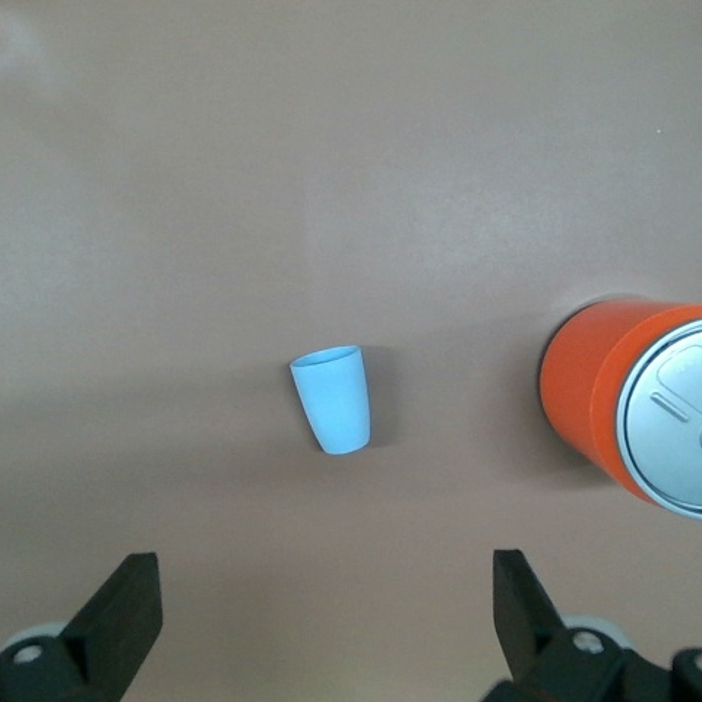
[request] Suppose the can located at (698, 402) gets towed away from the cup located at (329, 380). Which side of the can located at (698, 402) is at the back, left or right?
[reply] left
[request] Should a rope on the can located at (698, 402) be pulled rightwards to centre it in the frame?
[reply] no
